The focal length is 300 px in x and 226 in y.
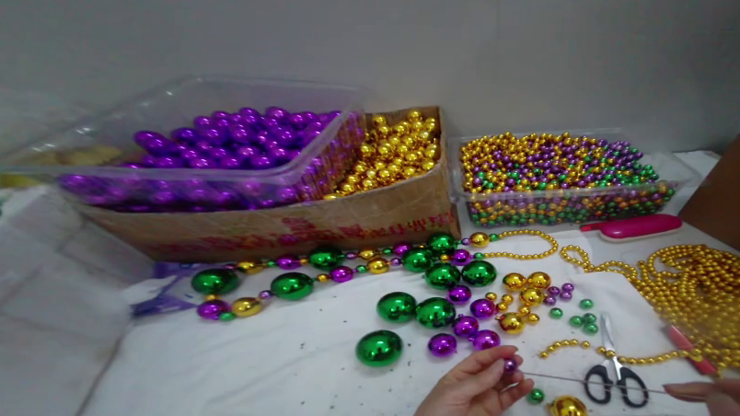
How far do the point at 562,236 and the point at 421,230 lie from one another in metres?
0.276

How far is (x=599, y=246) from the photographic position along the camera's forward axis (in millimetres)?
433

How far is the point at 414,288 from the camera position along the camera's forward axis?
470mm

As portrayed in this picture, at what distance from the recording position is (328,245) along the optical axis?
0.578 m

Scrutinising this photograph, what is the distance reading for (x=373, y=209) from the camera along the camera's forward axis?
1.569ft

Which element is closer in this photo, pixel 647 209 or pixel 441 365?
pixel 441 365

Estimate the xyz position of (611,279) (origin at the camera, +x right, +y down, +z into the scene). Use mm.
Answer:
(352, 133, 346)

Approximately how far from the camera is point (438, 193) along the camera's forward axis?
0.470 metres

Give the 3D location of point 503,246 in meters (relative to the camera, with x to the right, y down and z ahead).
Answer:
(0.237, 0.088, 0.503)

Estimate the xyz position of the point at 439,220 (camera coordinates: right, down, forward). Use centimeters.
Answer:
(11.4, 2.6, 50.8)

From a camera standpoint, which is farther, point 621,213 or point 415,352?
point 621,213

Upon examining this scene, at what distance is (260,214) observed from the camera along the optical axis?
490 millimetres

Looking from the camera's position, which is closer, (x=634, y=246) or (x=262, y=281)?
(x=634, y=246)

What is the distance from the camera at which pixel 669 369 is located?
0.721 feet

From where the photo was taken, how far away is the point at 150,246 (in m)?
0.653

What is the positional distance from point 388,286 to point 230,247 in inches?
11.51

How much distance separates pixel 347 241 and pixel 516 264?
30.2cm

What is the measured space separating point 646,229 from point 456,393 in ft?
1.690

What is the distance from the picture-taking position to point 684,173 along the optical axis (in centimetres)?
41.1

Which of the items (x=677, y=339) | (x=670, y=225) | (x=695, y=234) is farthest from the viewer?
(x=670, y=225)

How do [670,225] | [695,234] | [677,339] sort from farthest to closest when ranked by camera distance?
[670,225], [695,234], [677,339]

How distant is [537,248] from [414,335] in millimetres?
295

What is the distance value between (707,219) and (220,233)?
82.7 cm
